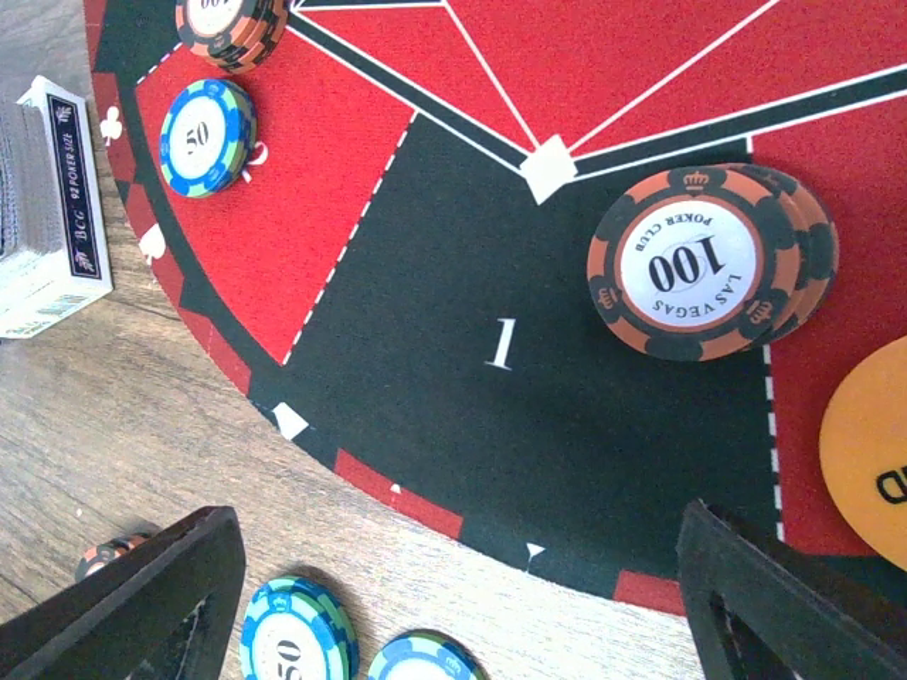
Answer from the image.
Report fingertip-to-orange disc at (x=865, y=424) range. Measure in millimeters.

80

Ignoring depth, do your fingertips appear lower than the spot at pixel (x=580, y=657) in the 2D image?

no

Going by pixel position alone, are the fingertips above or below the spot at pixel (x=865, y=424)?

below

